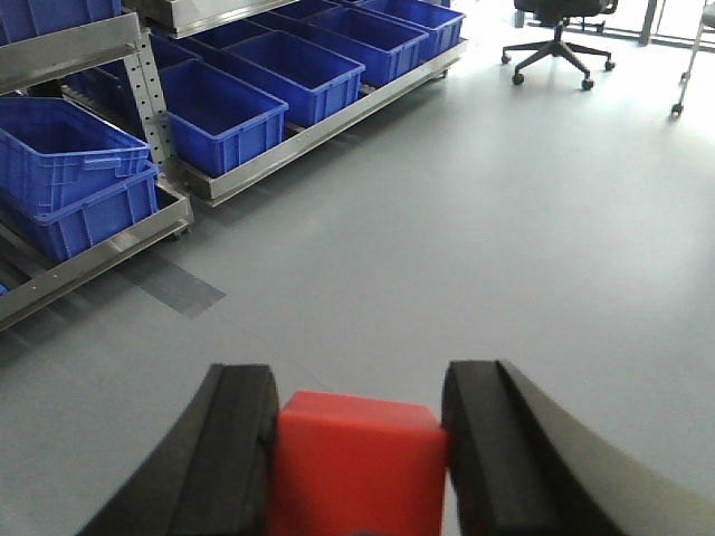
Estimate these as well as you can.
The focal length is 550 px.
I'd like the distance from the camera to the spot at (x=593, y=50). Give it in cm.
313.1 centimetres
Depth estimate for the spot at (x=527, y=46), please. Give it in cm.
322.9 centimetres
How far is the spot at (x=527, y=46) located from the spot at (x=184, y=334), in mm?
2646 millimetres
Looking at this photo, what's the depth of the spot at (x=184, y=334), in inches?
61.1 inches
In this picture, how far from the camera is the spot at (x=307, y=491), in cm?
10.4 centimetres
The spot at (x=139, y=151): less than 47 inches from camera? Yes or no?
No
